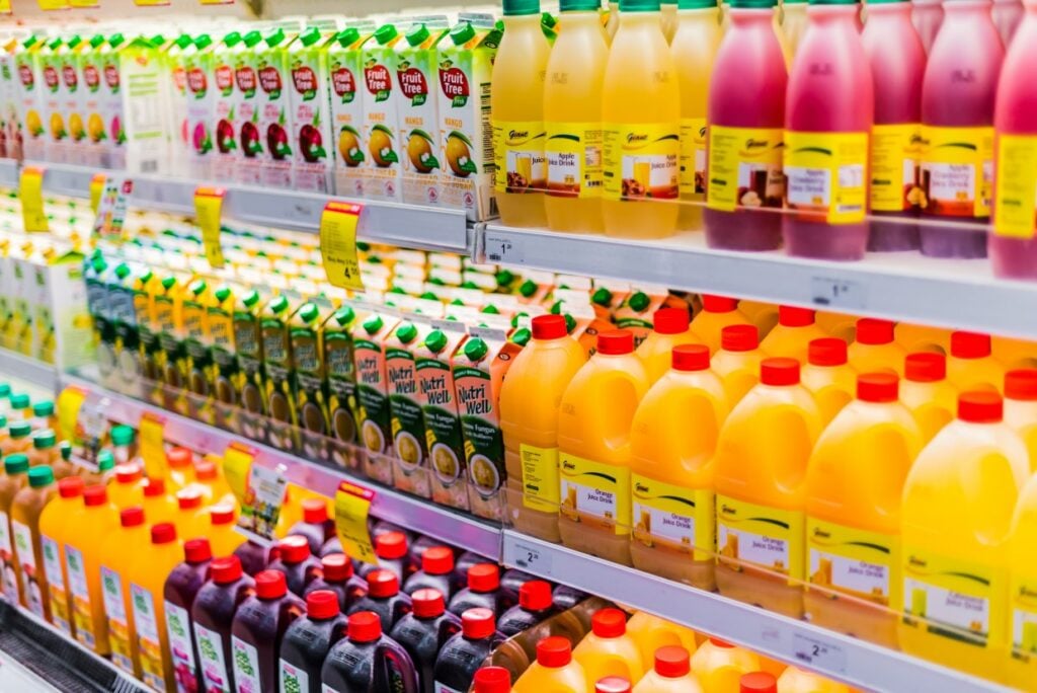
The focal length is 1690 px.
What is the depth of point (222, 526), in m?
2.561
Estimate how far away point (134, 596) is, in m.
2.528
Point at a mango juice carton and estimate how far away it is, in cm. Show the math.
Location: (467, 117)
Edge pixels: (469, 14), (469, 218)
Apparent size = 218 − 14 = 204 px
Actual size ≈ 24.3 cm
Distance from the camera = focal length × actual size ÷ apparent size = 1690 × 24.3 ÷ 204 = 201.3 cm
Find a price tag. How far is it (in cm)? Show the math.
Location: (341, 244)
Edge pixels: (338, 203), (344, 288)
Apparent size = √((344 − 338)² + (288 − 203)²) = 85 px
Actual size ≈ 10.7 cm
Distance from the camera = focal length × actual size ÷ apparent size = 1690 × 10.7 ÷ 85 = 212.7 cm
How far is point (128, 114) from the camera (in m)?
2.594
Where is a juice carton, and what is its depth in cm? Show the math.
Location: (419, 110)
Edge pixels: (419, 23), (419, 204)
Apparent size = 204 − 23 = 181 px
Actual size ≈ 22.3 cm
Distance from the camera = focal length × actual size ÷ apparent size = 1690 × 22.3 ÷ 181 = 208.2 cm
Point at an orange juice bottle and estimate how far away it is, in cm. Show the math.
Location: (961, 539)
Edge pixels: (951, 666), (976, 392)
Apparent size = √((976 − 951)² + (666 − 392)²) = 275 px
Actual size ≈ 26.1 cm
Distance from the camera = focal length × actual size ÷ apparent size = 1690 × 26.1 ÷ 275 = 160.4 cm
